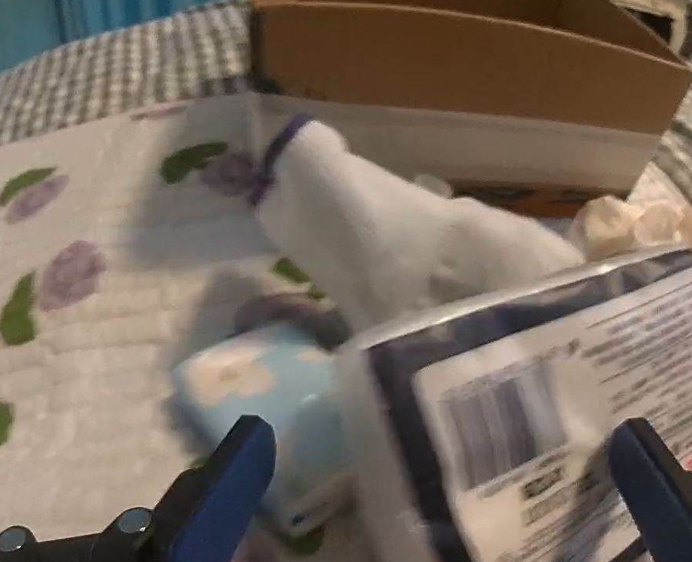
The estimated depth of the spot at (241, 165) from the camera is 27.1 cm.
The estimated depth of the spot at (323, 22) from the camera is 16.5 cm.
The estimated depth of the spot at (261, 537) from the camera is 12.9 cm.
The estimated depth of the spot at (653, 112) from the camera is 19.7 cm.
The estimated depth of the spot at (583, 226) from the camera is 20.6 cm.
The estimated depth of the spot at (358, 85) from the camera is 18.6 cm.
